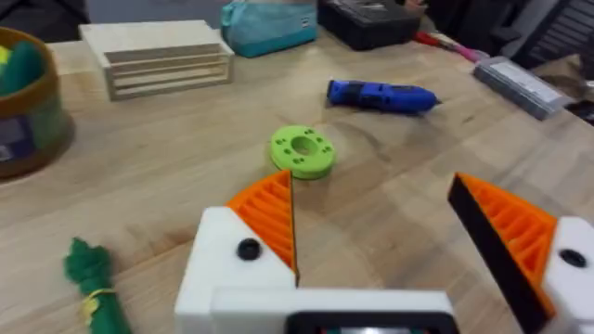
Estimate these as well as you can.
Q: camera-to-point at (54, 101) minus camera-to-vegetable near (96, 287), in cm? Digits only.
A: 6.1
Q: What's farther from the viewpoint: the point at (172, 225) or the point at (215, 69)?
A: point at (215, 69)
Q: Give the depth of the point at (197, 146) relative to the camera. Answer in cm. Digits only.
A: 43.4
